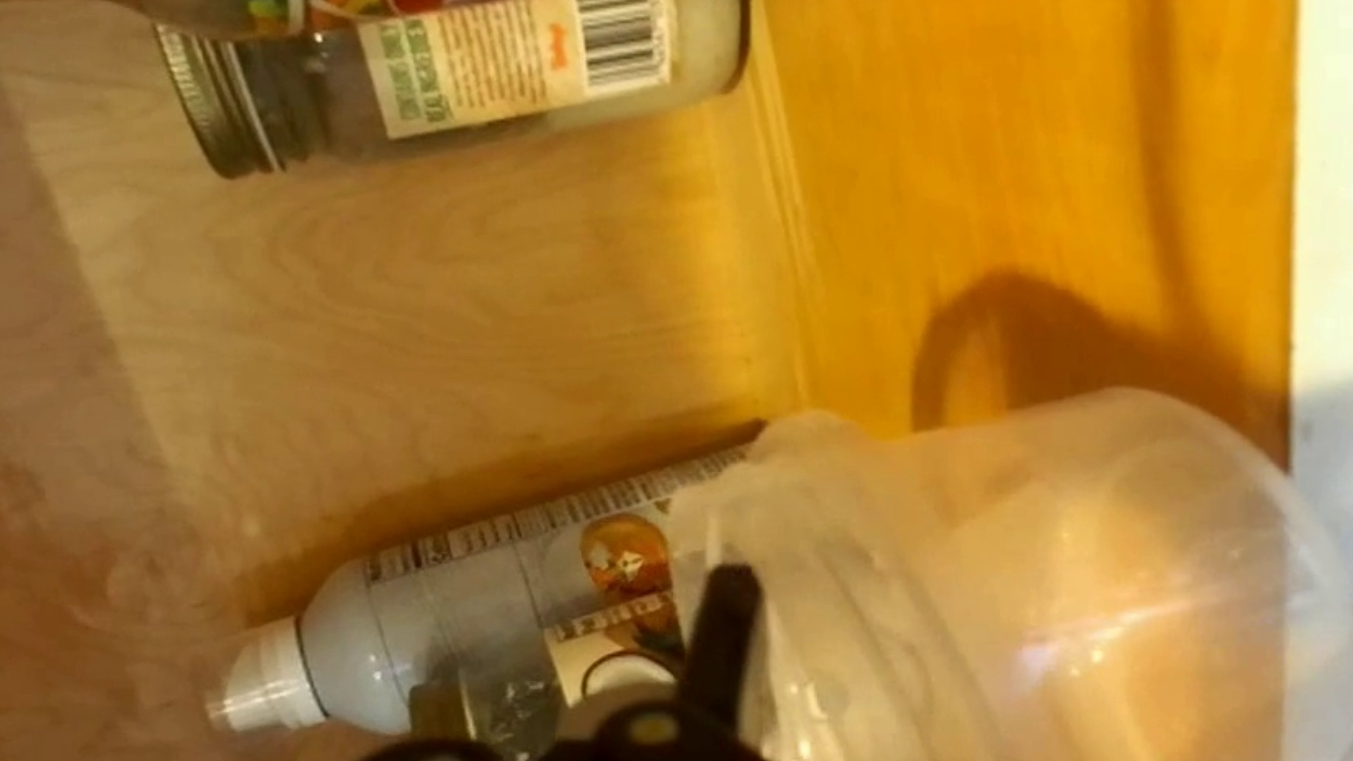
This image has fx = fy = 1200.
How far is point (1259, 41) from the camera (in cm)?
15.3
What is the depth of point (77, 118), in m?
0.33
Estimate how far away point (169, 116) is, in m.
0.34
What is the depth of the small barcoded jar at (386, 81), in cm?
29.4
